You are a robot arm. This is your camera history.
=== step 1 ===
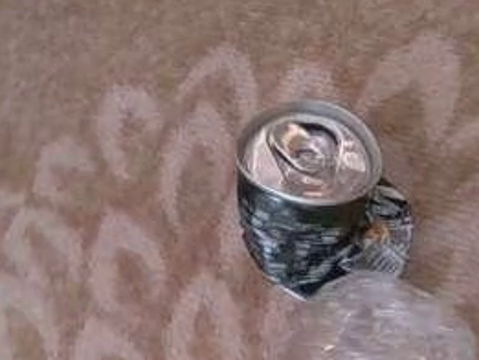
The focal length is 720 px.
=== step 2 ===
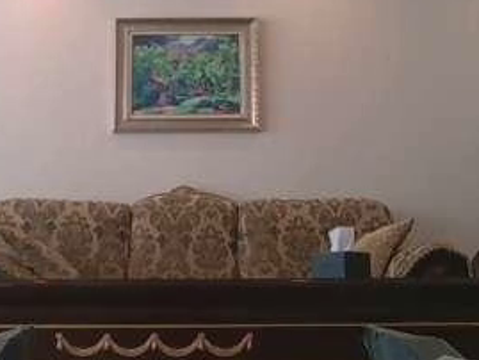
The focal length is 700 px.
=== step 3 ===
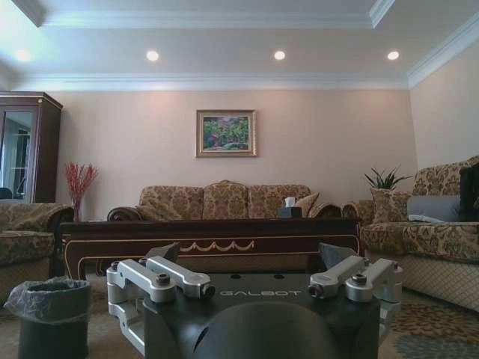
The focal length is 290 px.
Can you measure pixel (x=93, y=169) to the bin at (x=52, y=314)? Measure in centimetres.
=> 307.4
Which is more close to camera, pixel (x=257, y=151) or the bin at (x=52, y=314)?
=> bin at (x=52, y=314)
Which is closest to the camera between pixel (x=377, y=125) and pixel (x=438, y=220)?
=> pixel (x=438, y=220)
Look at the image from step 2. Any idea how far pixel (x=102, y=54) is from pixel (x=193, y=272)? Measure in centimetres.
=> 135.7
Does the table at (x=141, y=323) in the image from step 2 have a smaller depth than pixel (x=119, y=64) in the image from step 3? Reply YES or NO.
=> YES
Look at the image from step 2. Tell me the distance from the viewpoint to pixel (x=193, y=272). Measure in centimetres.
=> 334.7
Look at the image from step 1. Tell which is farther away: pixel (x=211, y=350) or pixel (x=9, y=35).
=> pixel (x=9, y=35)
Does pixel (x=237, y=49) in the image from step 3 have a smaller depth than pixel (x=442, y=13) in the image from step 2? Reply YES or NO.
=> YES
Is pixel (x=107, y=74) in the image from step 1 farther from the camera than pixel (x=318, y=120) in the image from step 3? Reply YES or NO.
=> NO
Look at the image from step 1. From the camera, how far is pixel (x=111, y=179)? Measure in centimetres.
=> 35.6
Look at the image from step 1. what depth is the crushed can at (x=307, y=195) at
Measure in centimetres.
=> 26.4
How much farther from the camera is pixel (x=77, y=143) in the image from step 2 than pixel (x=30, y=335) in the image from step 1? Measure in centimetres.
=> 341.2
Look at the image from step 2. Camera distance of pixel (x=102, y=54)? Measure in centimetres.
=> 384.1
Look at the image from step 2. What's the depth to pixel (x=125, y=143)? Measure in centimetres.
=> 376.7
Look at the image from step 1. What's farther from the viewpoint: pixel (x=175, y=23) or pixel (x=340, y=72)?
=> pixel (x=175, y=23)
